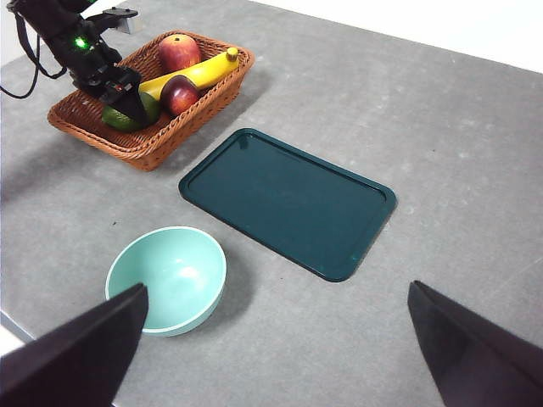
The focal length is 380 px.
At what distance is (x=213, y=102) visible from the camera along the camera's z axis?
59.2cm

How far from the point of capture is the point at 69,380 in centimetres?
8.5

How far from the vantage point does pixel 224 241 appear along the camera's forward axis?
0.480 m

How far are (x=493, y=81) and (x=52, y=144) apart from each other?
0.742 meters

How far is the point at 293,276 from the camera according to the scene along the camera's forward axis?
0.445m

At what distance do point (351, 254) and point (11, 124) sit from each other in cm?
59.9

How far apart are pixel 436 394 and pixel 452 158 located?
32.9 cm

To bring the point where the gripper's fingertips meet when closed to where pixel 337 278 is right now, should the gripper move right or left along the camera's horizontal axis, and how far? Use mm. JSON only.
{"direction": "right", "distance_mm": 66}

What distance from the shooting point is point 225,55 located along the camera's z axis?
632mm

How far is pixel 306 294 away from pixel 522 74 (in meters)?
0.577

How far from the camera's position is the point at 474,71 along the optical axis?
0.689m

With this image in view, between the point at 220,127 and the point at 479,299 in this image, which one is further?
the point at 220,127

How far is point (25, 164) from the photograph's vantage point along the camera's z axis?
0.581 metres

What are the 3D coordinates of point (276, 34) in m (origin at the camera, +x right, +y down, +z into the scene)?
(-0.004, -0.351, 0.800)

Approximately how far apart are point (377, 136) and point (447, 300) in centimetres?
51.2

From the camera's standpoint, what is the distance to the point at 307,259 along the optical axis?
45.3cm

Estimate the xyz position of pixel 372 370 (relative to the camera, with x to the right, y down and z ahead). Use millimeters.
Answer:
(92, 165, 377)

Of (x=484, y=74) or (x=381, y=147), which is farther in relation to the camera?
(x=484, y=74)

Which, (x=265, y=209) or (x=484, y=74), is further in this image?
(x=484, y=74)

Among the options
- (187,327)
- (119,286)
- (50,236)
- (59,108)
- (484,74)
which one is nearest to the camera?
(187,327)

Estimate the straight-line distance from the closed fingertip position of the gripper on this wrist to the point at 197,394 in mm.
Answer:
301

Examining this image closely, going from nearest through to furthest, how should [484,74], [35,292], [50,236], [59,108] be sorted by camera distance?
1. [35,292]
2. [50,236]
3. [59,108]
4. [484,74]

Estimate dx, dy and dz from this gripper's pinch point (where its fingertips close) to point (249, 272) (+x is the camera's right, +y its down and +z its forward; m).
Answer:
(-0.034, 0.053, 0.327)

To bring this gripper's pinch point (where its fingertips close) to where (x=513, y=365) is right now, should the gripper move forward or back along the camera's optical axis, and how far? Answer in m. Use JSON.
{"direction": "back", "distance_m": 0.048}

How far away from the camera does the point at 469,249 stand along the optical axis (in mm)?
459

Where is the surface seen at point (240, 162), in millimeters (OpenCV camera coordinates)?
(-56, -59, 562)

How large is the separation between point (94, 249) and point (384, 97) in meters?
0.505
